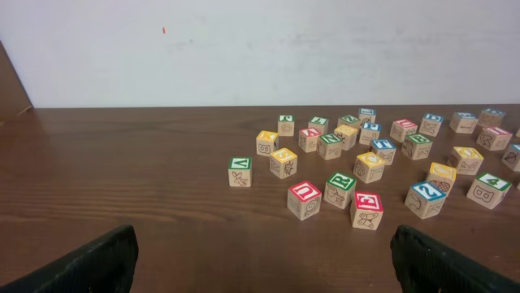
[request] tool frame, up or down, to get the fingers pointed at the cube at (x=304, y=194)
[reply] You'd move down.
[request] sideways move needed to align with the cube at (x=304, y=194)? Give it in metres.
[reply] 0.050 metres to the right, roughly.
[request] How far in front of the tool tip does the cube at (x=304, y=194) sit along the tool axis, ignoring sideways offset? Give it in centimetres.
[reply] Around 18.6 centimetres forward.
